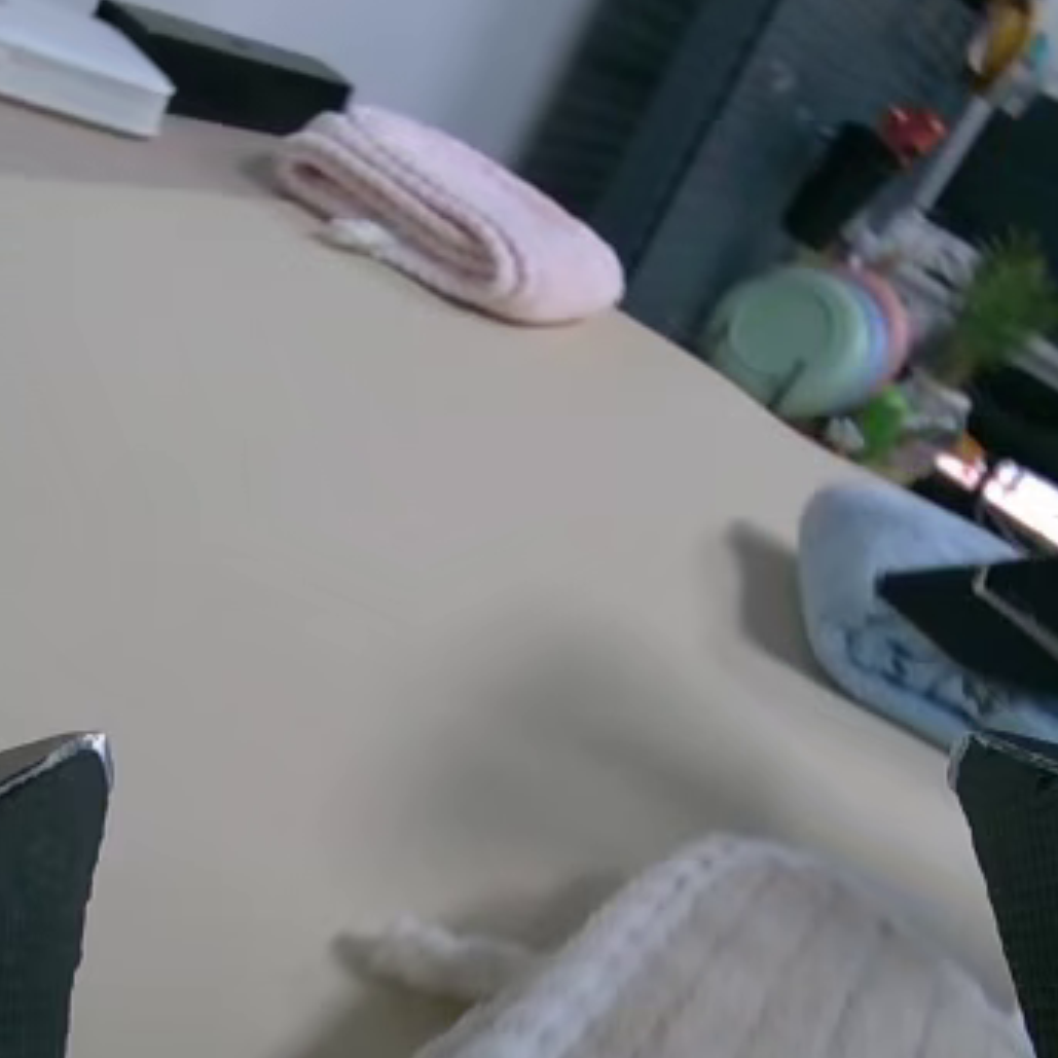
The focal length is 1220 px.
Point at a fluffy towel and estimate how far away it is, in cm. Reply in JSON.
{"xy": [408, 198], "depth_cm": 58.4}
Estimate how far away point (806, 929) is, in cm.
21.5
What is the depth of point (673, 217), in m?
1.075
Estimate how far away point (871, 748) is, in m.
0.382
